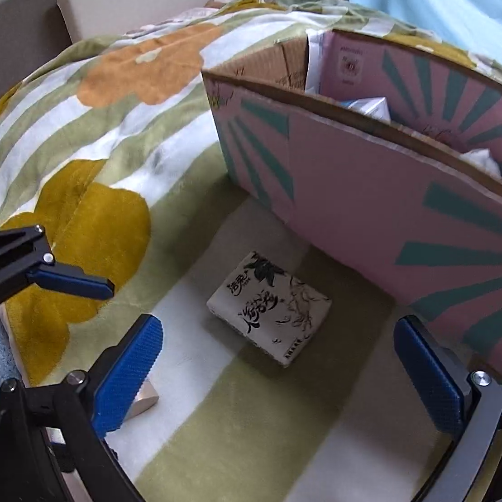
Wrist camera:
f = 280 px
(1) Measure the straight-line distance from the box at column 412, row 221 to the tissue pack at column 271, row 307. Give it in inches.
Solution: 3.5
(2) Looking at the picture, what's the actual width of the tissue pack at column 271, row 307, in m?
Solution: 0.063
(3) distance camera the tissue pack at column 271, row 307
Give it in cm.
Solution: 15.6
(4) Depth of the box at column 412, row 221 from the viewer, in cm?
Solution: 11.7
